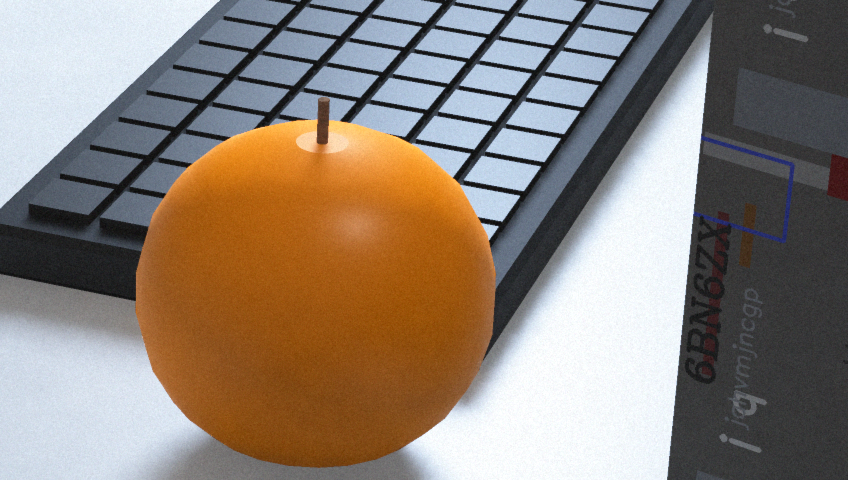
Prompt: I'd like the distance from the camera to the surface at (375,133). Answer in m.
Response: about 0.691 m

Prompt: which one closer to camera, the surface at (65,267) or the surface at (317,199)?
Response: the surface at (317,199)

Prompt: Tell me which of the surface at (534,268) and the surface at (566,20) is more distant from the lens.
Response: the surface at (566,20)

Prompt: How much distance separates the camera from the surface at (129,299) in m?
Response: about 0.768 m

Prompt: Using depth, how far is the surface at (65,267) from the surface at (534,268) in m?
Response: about 0.116 m

Prompt: How much distance separates the camera from the surface at (609,132) in m?
Response: about 0.841 m

Prompt: Distance between the surface at (375,133) and the surface at (566,20) please
Answer in m.
Response: about 0.218 m

Prompt: How far is the surface at (129,299) located from the surface at (317,199) in m?
Response: about 0.117 m

